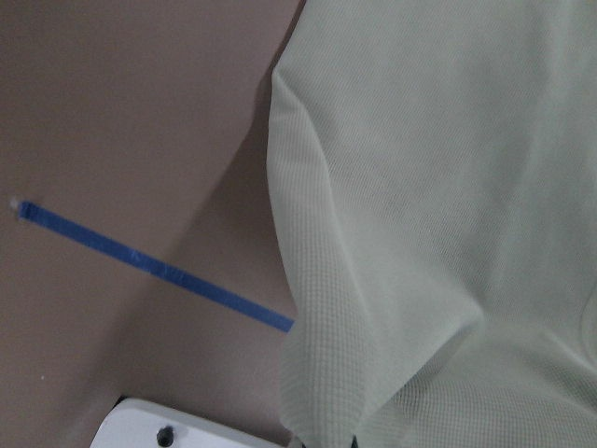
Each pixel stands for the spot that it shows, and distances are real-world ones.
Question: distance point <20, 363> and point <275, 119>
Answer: 22.2 cm.

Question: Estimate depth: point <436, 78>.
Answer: 30.3 cm.

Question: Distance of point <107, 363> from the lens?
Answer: 27.9 cm.

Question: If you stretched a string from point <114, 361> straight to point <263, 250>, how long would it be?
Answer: 11.9 cm.

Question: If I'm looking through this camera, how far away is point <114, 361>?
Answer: 27.9 cm.

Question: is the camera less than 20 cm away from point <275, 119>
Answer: No.

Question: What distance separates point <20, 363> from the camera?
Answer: 26.7 cm.

